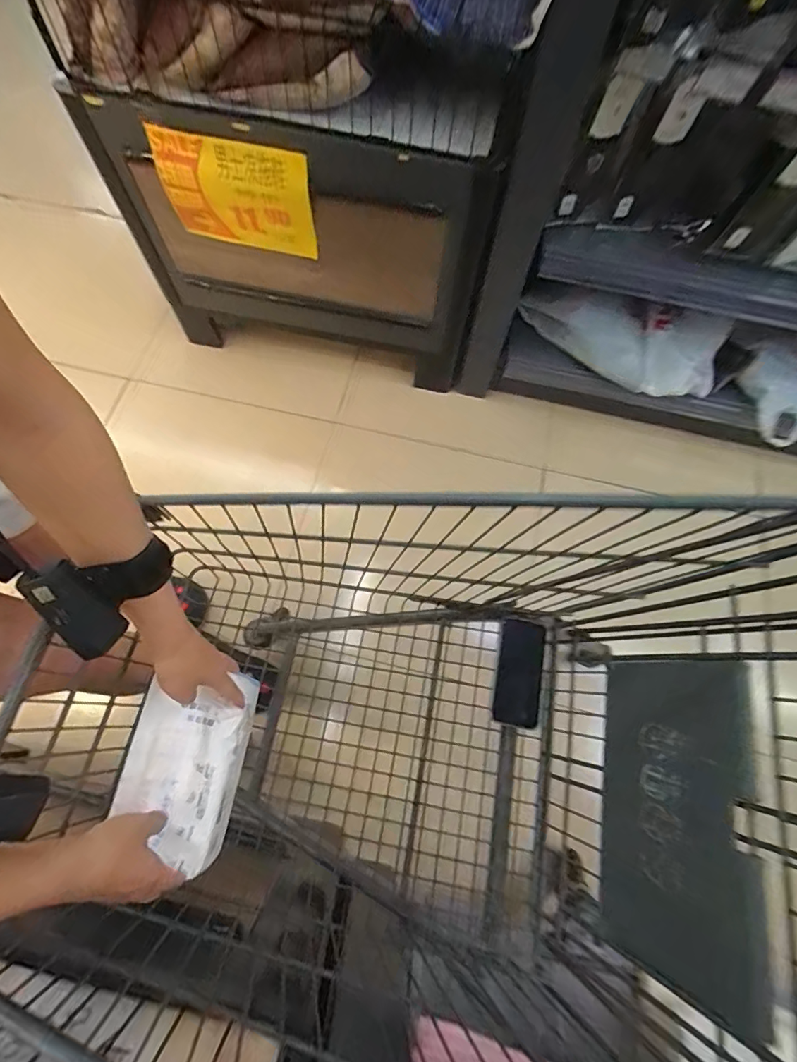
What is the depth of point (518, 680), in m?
0.65
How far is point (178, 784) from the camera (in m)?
0.47
